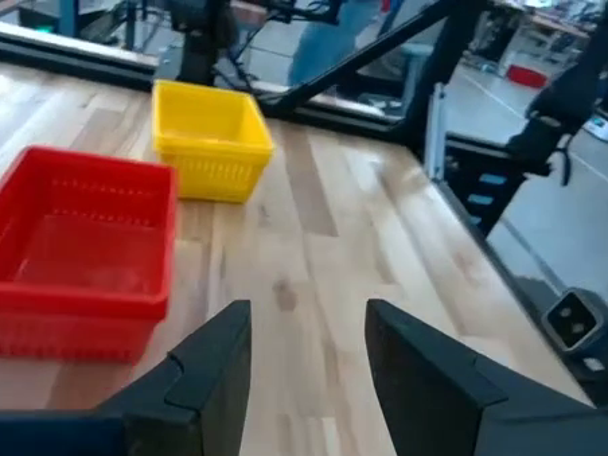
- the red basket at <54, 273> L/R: Left.
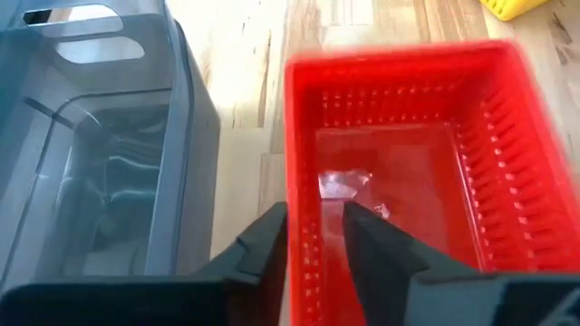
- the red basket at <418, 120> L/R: Right.
